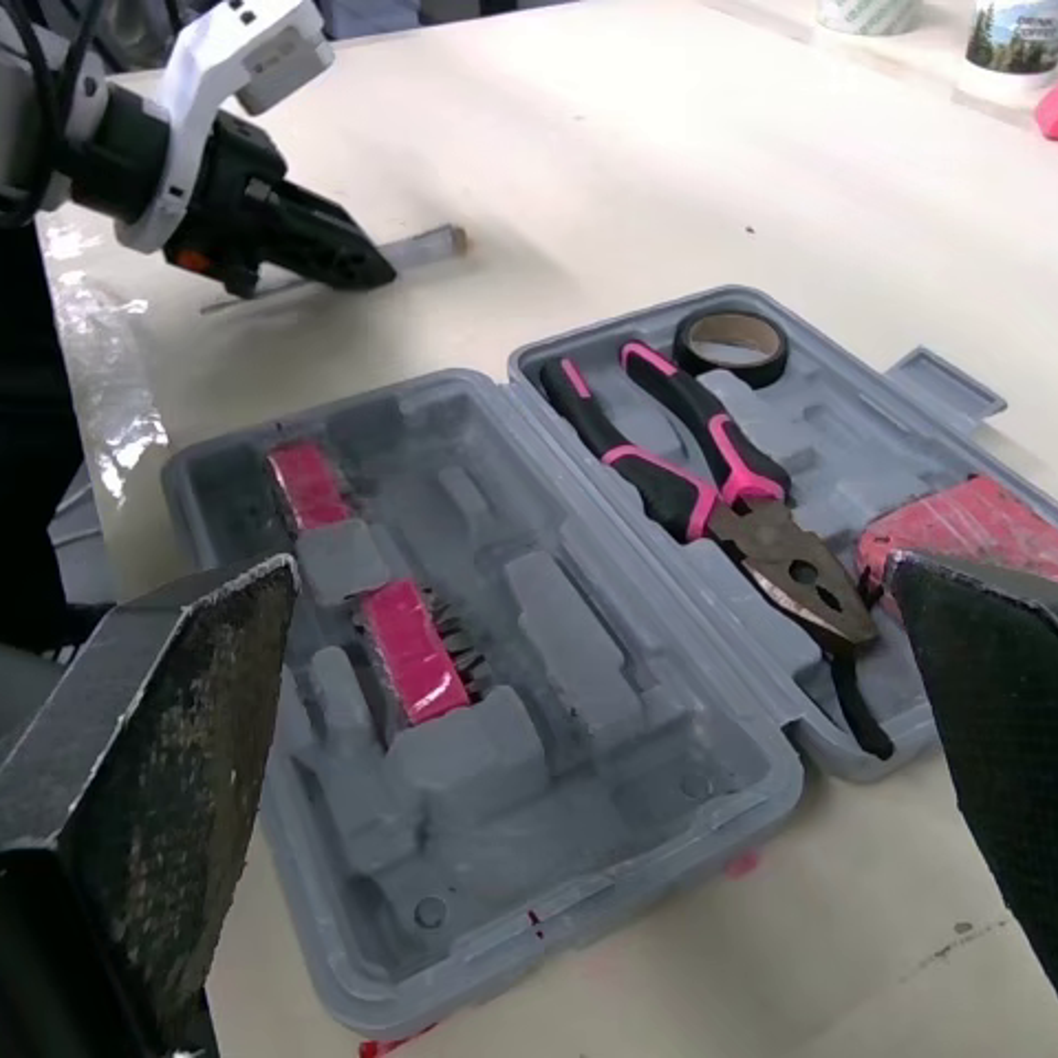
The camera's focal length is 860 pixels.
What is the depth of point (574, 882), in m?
0.18
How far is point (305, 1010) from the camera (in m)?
0.18
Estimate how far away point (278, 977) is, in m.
0.18
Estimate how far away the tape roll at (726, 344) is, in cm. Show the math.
True span ≈ 4.2 cm
Edge pixels: (678, 333), (787, 358)
Span in pixels = √((787 - 678)² + (358 - 333)²) = 112 px
Depth = focal length × true span / span in pixels = 860 × 4.2 / 112 = 32.2 cm
